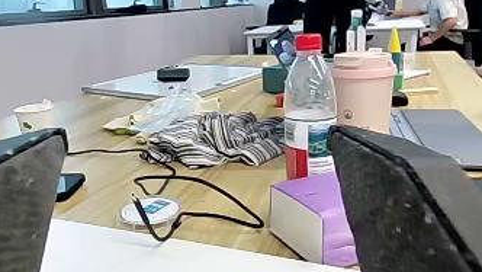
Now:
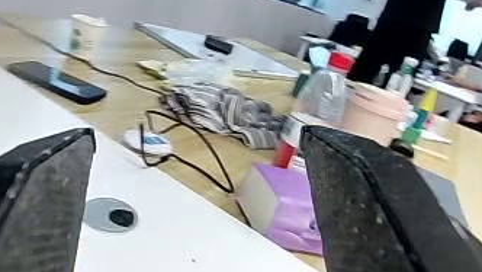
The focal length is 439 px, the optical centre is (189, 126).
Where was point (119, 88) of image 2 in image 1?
[95, 163]
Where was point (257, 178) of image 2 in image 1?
[284, 200]
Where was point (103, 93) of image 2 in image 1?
[81, 178]
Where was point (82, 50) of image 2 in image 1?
hidden
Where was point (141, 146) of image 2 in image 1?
[144, 219]
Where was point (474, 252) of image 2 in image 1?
on the gripper
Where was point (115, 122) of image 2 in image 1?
[106, 204]
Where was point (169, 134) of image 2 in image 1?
[167, 191]
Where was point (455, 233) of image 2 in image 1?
on the gripper
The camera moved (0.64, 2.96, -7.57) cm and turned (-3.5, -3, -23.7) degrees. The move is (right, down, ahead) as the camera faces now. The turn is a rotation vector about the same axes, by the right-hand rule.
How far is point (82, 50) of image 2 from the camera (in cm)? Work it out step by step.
In image 1: hidden, so can't triangulate
Depth ≈ 107.1 cm
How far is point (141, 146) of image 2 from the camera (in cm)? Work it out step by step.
In image 1: (144, 219)
Lens distortion: small
With the camera's turn undone = (144, 219) rotated by (3.5, 3, 23.7) degrees = (139, 171)
Disparity in y = 171 − 146 = 25 px
Pixels from centre = 171 − 126 = 45 px
Depth = (focal length × move down − pixels from centre × move ahead) / disparity = (439 × 2.96 − 45 × (-7.57)) / 25 = (1299.44 − (-340.65)) / 25 = 1640.09 / 25 = 65.6 cm
